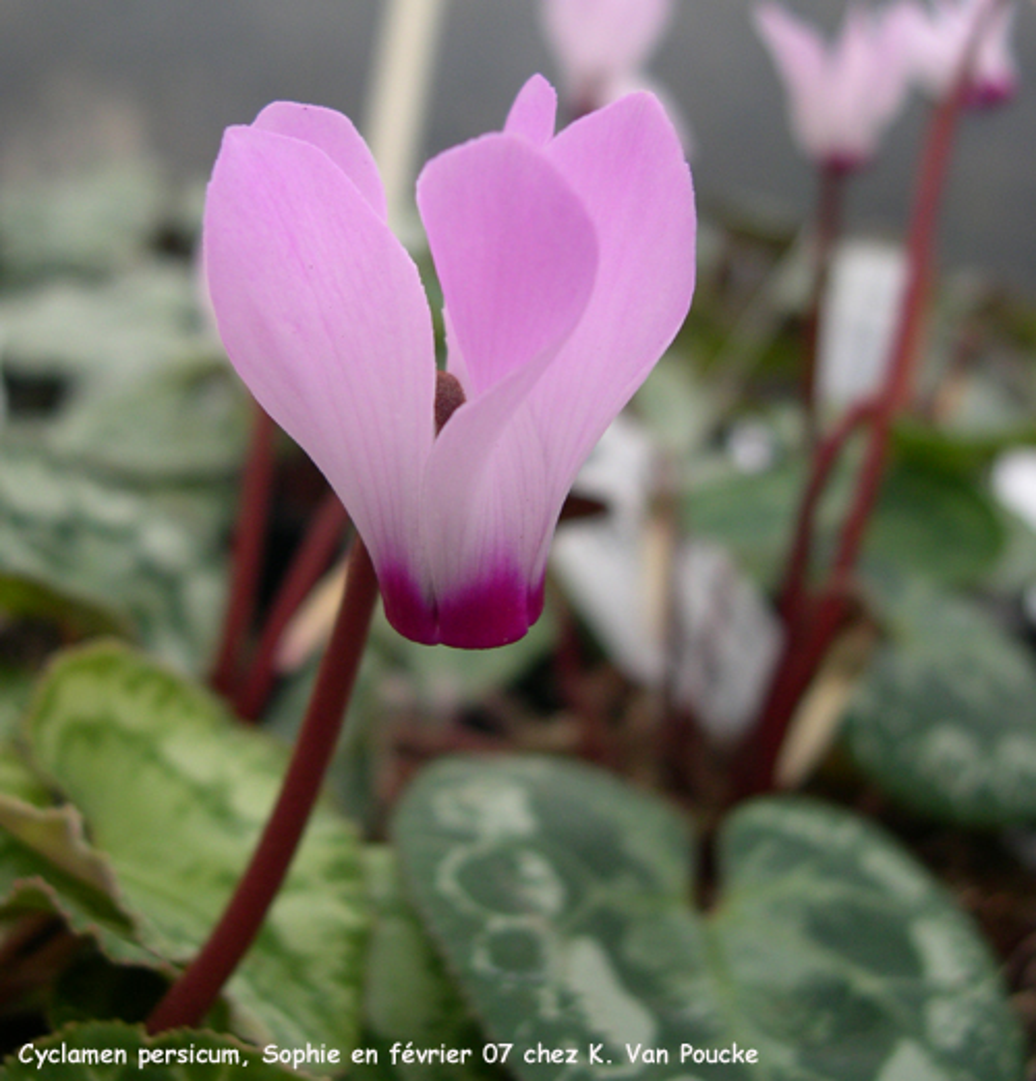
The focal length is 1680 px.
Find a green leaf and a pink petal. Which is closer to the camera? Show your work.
Green leaf: pixel (202, 837), depth ≈ 14.6 cm
Pink petal: pixel (574, 386), depth ≈ 10.3 cm
Compare the depths: 10.3 < 14.6
Closer: pink petal
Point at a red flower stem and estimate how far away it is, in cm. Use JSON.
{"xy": [284, 812], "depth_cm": 11.3}
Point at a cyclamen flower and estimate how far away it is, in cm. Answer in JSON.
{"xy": [510, 322], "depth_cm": 9.8}
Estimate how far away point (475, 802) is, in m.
0.168
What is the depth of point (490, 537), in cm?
10.5
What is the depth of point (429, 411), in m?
0.101
